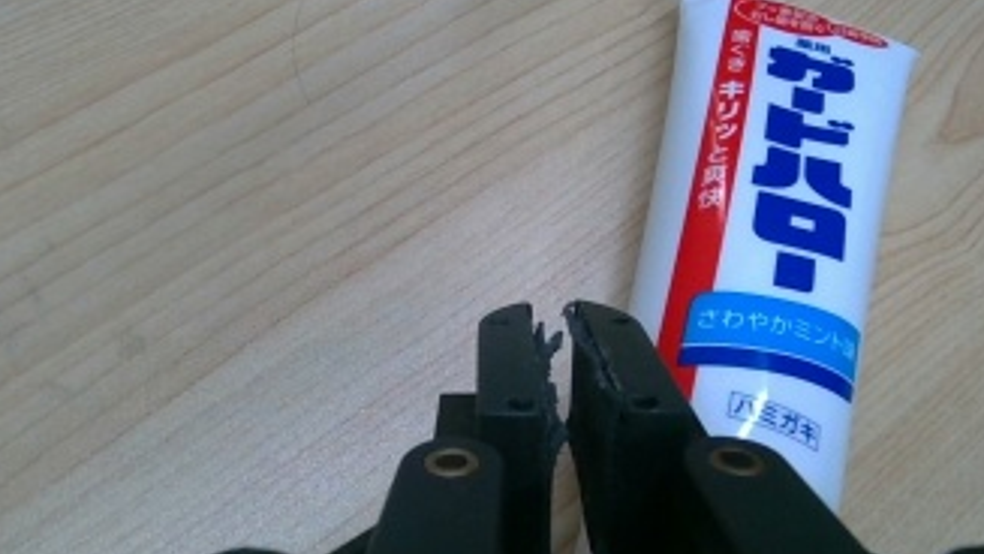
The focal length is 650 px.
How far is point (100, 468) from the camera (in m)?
0.125
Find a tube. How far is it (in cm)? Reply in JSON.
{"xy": [768, 218], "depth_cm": 12.4}
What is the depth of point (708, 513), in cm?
6.4
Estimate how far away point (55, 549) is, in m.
0.120
